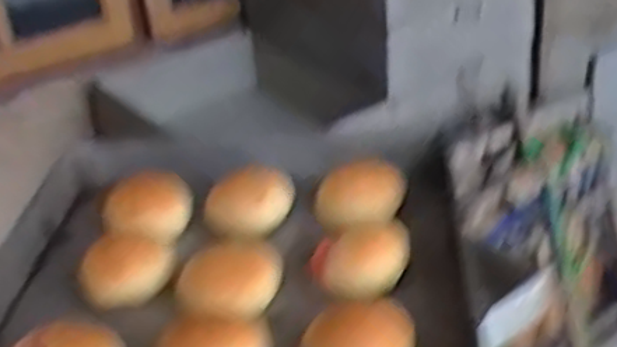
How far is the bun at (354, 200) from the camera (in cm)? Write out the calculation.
Opposite edges: (315, 196), (405, 196)
Actual size ~ 9.7 cm
Size in the image = 405 - 315 = 90 px
Focal length ~ 860 px
Distance = focal length * actual size / size in the image = 860 * 9.7 / 90 = 92.7 cm
